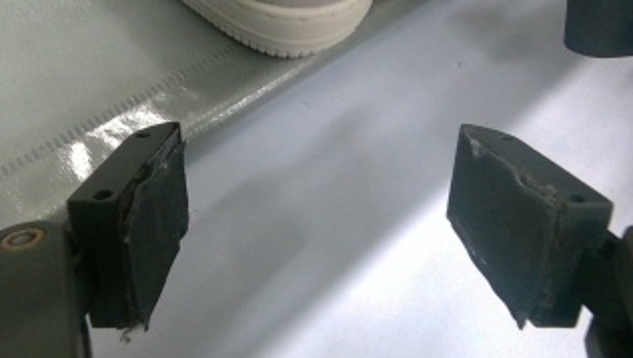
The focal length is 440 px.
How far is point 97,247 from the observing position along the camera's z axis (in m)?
0.070

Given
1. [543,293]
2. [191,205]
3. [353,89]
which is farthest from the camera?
[353,89]

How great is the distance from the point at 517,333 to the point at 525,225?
84 millimetres

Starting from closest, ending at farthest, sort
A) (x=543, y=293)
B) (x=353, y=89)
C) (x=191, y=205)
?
(x=543, y=293) < (x=191, y=205) < (x=353, y=89)

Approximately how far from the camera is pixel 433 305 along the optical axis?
14.2cm

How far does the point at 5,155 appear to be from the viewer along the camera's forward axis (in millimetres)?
124

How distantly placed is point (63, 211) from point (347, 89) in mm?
104

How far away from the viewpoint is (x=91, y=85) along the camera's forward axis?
0.138 meters

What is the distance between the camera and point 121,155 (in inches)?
3.29

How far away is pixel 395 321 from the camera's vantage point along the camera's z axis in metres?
0.138

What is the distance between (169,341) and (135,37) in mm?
102

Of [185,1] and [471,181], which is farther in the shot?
[185,1]

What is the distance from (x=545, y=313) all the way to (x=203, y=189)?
9.8 cm

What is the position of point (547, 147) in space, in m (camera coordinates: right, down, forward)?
(0.092, -0.013, 0.178)

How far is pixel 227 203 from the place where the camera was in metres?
0.138

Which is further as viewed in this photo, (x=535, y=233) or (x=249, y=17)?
(x=249, y=17)

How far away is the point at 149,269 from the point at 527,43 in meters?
0.190

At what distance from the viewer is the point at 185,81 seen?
14.7 centimetres

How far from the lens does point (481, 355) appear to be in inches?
5.53

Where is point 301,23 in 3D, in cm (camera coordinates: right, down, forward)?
(-0.5, -4.9, 13.5)

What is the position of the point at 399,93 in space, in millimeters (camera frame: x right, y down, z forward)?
(32, -34, 169)

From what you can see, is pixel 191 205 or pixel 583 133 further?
pixel 583 133

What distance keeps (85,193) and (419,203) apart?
113 millimetres
